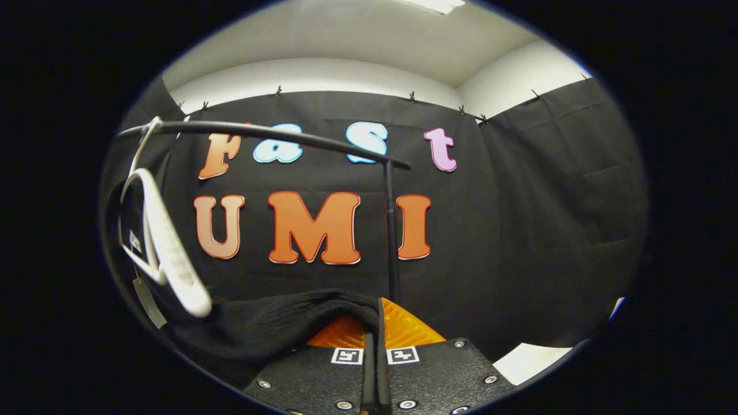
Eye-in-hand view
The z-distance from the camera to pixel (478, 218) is 82 centimeters.
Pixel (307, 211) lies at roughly 70 centimeters from the camera.
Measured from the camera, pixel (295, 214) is 69 centimeters away.
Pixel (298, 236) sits 68 centimeters from the camera.
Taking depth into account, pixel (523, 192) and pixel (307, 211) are 107 centimeters apart.
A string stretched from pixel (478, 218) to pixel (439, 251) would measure 30 centimeters.
